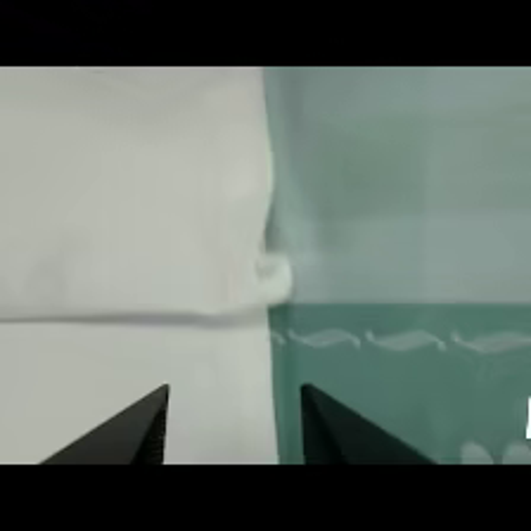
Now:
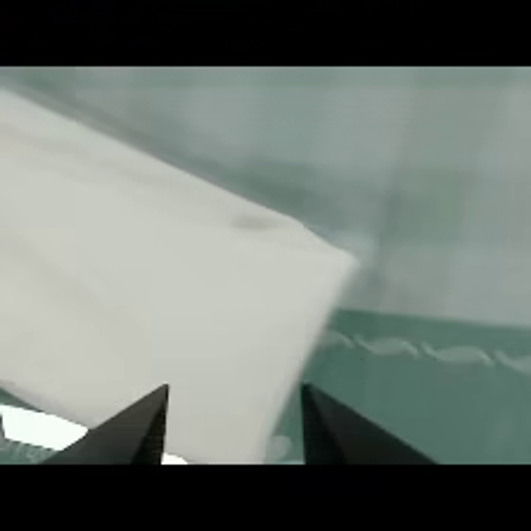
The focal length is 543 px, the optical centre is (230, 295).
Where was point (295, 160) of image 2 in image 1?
out of view
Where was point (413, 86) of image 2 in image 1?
out of view
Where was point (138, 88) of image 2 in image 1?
out of view
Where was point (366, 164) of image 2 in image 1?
out of view
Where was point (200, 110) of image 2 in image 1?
out of view
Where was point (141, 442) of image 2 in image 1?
on the gripper
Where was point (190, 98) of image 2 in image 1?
out of view
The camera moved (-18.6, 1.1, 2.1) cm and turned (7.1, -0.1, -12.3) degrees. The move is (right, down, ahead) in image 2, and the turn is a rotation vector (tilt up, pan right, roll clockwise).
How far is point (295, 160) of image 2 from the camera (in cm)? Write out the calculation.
Same point in image 1: out of view, so can't triangulate
Depth ≈ 29.1 cm
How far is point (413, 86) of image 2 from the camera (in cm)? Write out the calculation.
Same point in image 1: out of view, so can't triangulate
Depth ≈ 25.8 cm
